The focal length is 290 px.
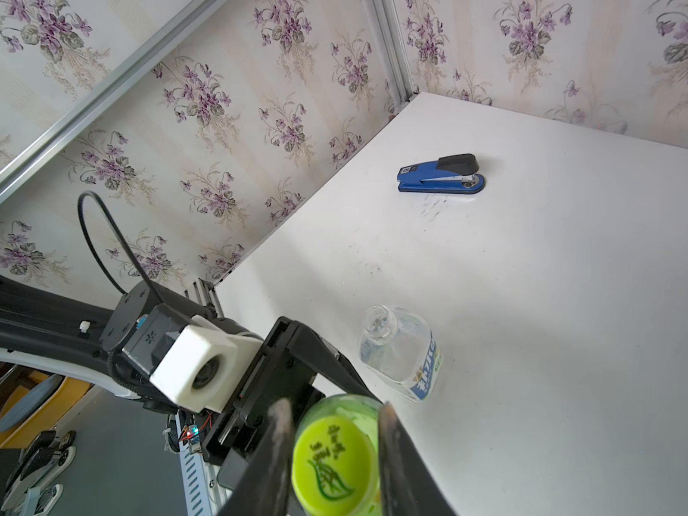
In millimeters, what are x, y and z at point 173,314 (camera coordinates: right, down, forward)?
(-90, 28, 148)

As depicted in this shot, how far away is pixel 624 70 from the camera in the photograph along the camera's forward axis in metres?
0.438

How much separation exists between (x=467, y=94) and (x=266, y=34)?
1.490ft

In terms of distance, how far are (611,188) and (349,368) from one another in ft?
1.526

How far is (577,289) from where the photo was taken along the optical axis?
0.382 meters

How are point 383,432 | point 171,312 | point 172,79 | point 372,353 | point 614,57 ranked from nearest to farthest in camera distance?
point 383,432, point 171,312, point 372,353, point 614,57, point 172,79

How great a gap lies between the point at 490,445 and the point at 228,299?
54.3cm

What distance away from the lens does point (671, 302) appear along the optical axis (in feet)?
1.112

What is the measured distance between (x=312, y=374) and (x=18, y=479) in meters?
0.793

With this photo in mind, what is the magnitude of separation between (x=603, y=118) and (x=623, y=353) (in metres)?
0.370

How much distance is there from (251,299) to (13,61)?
0.515 metres

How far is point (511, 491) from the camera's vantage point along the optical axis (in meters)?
0.310

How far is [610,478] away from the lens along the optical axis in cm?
28.8

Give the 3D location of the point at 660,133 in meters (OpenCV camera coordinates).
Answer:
(0.466, -0.172, 0.451)

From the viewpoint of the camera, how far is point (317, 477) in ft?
0.313

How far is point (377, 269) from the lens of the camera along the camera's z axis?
0.526 meters

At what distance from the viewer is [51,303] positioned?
0.786ft

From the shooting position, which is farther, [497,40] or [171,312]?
[497,40]

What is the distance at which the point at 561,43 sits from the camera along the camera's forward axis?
0.473 m

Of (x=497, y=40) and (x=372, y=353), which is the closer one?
(x=372, y=353)

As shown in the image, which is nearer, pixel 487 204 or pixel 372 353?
pixel 372 353

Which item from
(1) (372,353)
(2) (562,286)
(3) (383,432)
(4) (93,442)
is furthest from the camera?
(4) (93,442)

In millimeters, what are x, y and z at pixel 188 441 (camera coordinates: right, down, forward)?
(-265, 291, 481)
